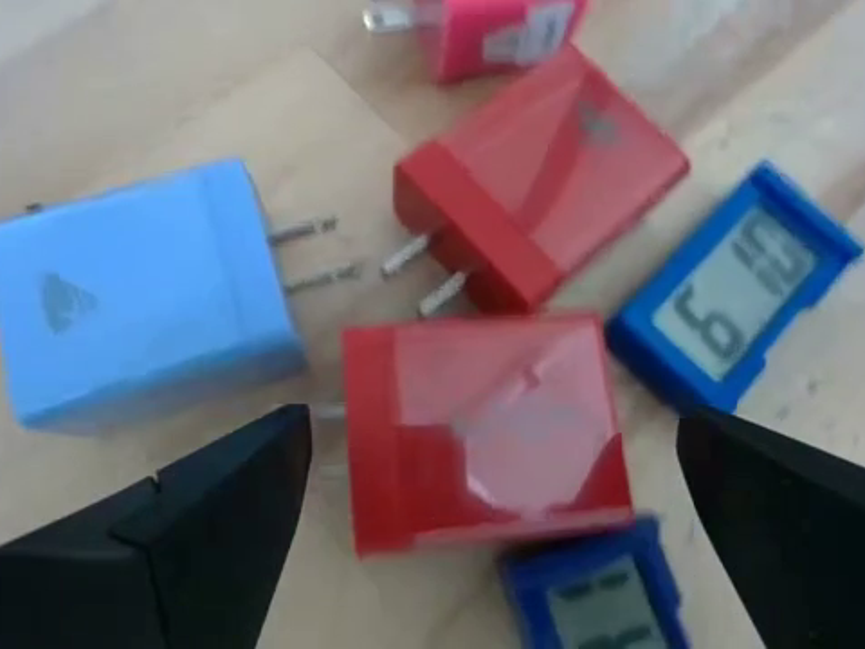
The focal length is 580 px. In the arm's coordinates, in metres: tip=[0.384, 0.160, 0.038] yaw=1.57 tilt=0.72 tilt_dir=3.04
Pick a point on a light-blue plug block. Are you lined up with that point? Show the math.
Light-blue plug block: at (137, 287)
Spot straight below the gripper: (490, 428)
Gap right in the picture ~ -0.069 m
Gap up in the picture ~ 0.026 m
Picture right, in the arm's axes = (cos(yaw), sin(yaw)) = (cos(1.57), sin(1.57)) = (0.001, 1.000)
Picture up, in the arm's axes = (-sin(yaw), cos(yaw)) = (-1.000, 0.001)
Move = gap right * picture right + gap up * picture up = -0.069 * (0.001, 1.000) + 0.026 * (-1.000, 0.001) = (-0.026, -0.069) m
Target = tip + move = (0.384, 0.160) + (-0.026, -0.069) = (0.358, 0.091) m
Distance to move = sqrt((-0.026)**2 + (-0.069)**2) = 0.074 m
Lined up (within 0.02 m)? 0.074 >= 0.02, so no
